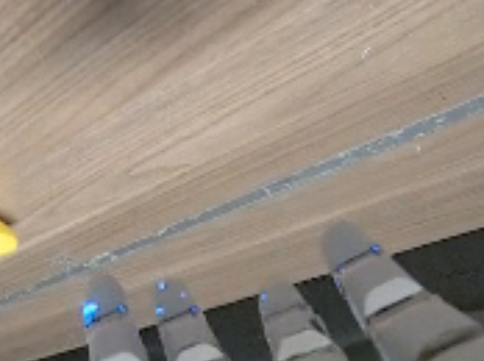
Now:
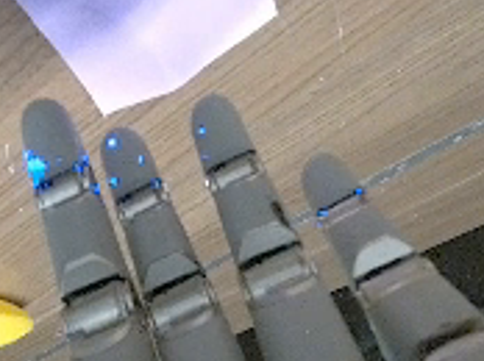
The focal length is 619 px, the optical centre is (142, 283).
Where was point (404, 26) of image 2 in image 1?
out of view
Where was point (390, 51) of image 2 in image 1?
out of view
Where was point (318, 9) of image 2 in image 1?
out of view
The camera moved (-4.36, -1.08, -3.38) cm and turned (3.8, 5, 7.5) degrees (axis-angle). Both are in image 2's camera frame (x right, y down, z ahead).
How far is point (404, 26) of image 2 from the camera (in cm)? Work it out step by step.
Same point in image 1: out of view, so can't triangulate
Estimated depth ≈ 27.1 cm
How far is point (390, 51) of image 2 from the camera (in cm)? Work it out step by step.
Same point in image 1: out of view, so can't triangulate
Estimated depth ≈ 28.5 cm
